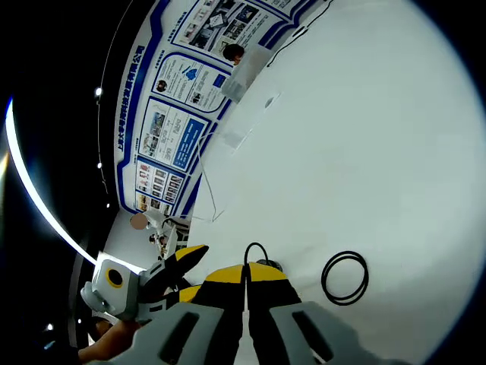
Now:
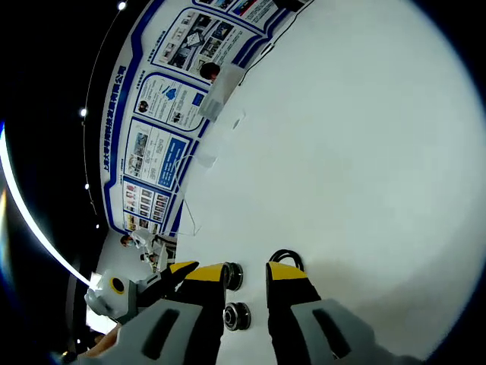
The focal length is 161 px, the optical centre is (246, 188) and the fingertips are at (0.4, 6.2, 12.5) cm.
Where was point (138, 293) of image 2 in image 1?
[140, 286]
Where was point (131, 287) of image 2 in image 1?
[132, 279]
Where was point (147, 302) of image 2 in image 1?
[152, 297]
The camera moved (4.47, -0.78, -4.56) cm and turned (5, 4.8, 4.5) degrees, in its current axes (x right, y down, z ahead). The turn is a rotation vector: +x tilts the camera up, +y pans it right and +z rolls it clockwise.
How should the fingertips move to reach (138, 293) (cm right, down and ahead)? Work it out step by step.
In image 1: (140, 286)
Lens distortion: too large to triangulate
Depth by eye ~ 17.3 cm
Right of the camera ~ -17.3 cm
Down from the camera ~ 16.9 cm
Offset = (right, down, depth) - fingertips = (-17.3, 16.9, 17.3) - (0.4, 6.2, 12.5) = (-17.7, 10.7, 4.8) cm
Would closing now pinch that exact spot? no
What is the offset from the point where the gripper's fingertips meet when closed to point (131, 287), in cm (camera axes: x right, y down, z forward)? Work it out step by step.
In image 1: (132, 279)
Lens distortion: too large to triangulate
Depth by eye ~ 17.4 cm
Right of the camera ~ -18.6 cm
Down from the camera ~ 16.0 cm
Offset = (right, down, depth) - fingertips = (-18.6, 16.0, 17.4) - (0.4, 6.2, 12.5) = (-19.0, 9.8, 4.9) cm
Would closing now pinch that exact spot? no
